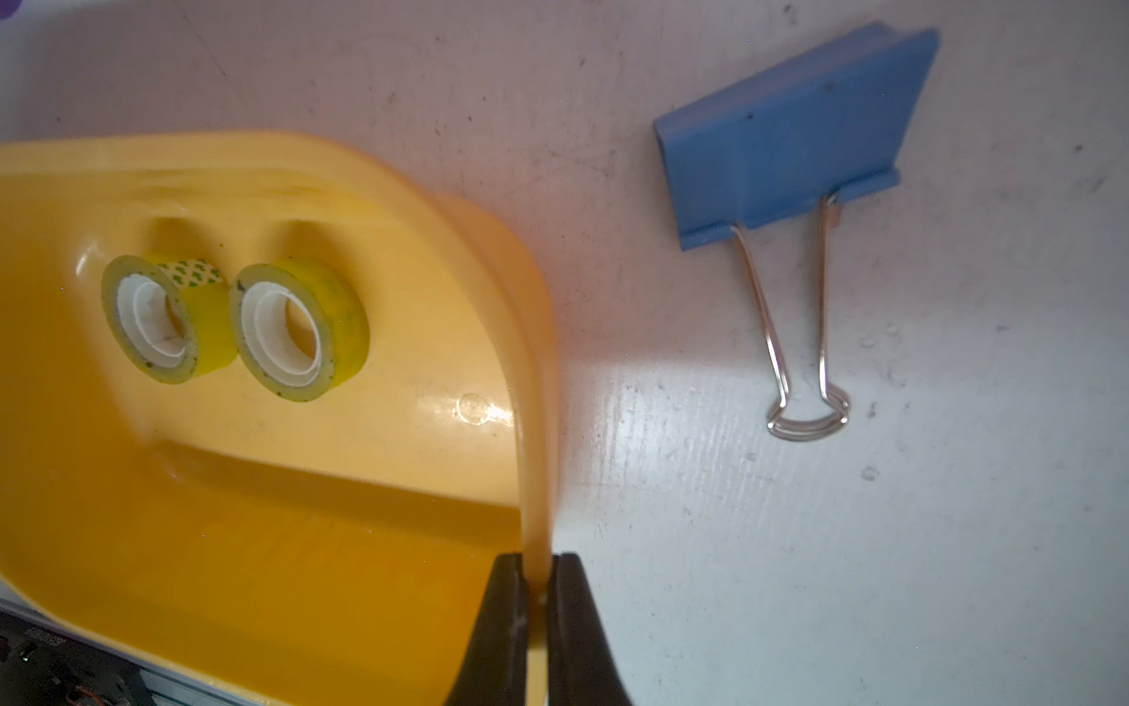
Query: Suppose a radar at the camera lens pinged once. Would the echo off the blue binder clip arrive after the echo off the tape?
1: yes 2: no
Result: 2: no
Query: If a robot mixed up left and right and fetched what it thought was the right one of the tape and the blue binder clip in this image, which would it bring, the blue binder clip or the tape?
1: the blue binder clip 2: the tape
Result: 2: the tape
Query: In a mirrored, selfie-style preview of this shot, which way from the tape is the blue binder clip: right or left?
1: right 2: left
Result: 2: left
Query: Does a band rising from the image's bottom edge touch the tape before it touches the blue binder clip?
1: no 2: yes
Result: 2: yes
